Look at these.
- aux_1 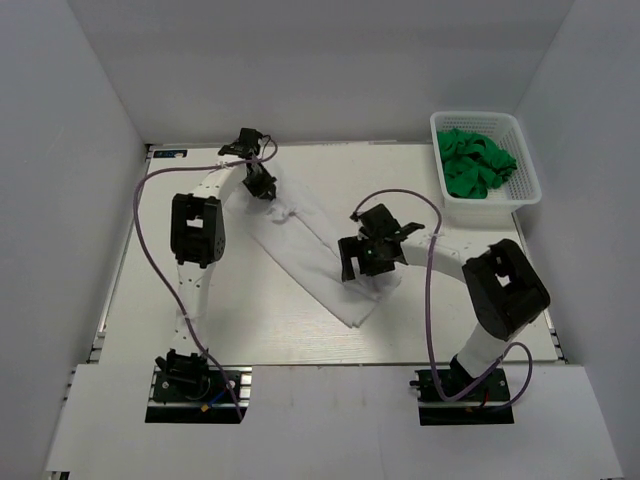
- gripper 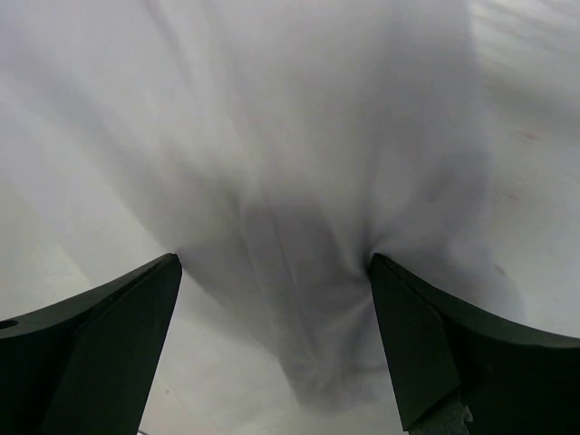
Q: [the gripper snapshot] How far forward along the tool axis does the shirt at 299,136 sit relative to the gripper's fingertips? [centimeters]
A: 2.6 centimeters
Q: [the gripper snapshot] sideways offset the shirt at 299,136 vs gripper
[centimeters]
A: 1.0 centimeters to the right
